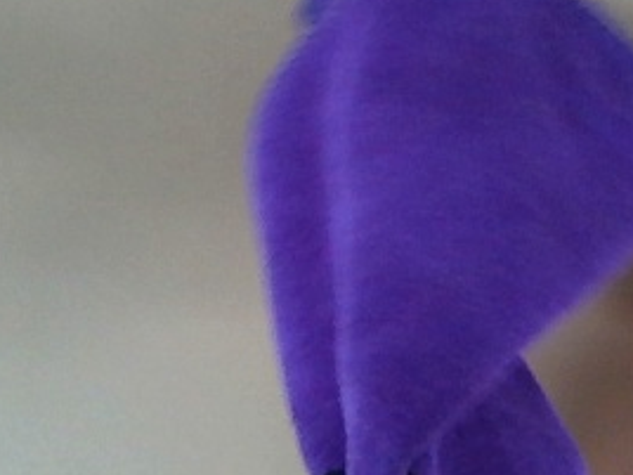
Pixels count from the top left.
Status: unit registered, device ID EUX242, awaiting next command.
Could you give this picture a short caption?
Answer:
Soft fabric hanging in close-up
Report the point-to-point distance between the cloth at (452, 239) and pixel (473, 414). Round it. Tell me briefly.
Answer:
They're about 0.03 m apart.
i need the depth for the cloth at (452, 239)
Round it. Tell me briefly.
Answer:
Depth: 0.17 m.
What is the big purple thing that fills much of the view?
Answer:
A piece of cloth
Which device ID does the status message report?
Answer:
EUX242
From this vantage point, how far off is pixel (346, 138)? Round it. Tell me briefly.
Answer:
Around 0.19 m.
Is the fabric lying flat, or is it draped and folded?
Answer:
It is draped, with folds running down it.
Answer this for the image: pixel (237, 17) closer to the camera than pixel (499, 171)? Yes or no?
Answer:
No.
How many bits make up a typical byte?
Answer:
Eight
